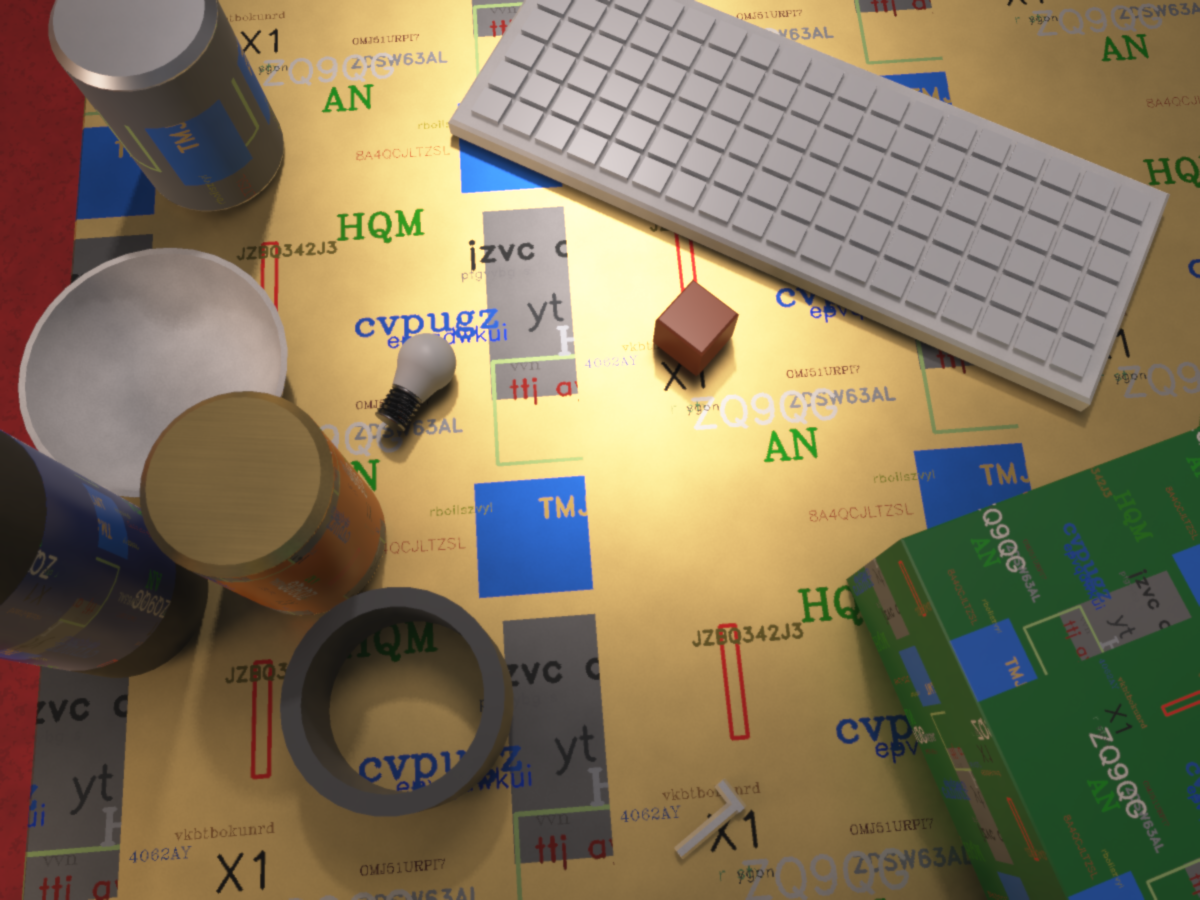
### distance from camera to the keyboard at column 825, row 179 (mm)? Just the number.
535

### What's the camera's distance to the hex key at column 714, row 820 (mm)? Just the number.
454

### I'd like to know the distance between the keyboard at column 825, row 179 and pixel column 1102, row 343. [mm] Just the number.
160

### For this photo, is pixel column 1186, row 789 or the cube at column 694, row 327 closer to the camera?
pixel column 1186, row 789

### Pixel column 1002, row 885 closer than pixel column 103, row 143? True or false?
true

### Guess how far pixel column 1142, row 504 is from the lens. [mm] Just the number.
405

